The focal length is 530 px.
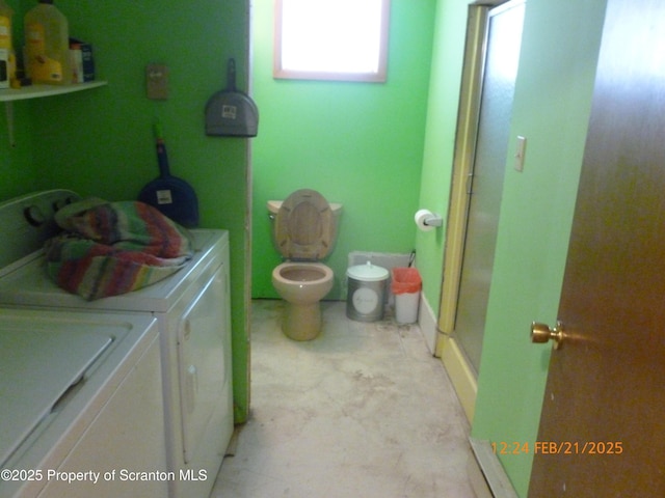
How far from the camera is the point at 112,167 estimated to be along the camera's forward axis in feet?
6.72

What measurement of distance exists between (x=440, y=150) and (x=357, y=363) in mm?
1309

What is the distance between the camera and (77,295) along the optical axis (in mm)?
1431

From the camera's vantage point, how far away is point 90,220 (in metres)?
1.62

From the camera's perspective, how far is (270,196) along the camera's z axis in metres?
3.58

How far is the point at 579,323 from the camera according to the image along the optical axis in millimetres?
1082

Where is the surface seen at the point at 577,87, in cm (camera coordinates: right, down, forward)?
(64, -43, 140)

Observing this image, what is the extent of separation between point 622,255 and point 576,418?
37 centimetres

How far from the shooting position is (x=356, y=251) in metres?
3.73

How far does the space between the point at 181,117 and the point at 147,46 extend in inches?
10.8

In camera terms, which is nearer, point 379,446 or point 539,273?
point 539,273

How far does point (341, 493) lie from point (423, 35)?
268 cm

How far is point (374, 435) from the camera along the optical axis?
7.73 ft

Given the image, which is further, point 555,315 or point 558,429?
point 555,315

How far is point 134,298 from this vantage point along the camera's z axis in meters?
1.41

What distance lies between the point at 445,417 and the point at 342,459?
0.58 meters

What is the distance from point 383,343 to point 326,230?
0.80 m

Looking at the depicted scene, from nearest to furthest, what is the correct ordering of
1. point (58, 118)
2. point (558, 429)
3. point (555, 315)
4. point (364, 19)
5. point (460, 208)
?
point (558, 429), point (555, 315), point (58, 118), point (460, 208), point (364, 19)

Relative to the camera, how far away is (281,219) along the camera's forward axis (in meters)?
3.37

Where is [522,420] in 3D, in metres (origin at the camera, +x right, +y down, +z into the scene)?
(0.60, 0.54, 1.67)

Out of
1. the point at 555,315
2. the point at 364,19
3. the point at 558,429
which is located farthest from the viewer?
the point at 364,19

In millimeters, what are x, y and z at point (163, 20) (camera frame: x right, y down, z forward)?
(-612, -830, 1926)

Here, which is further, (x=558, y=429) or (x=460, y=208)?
(x=460, y=208)
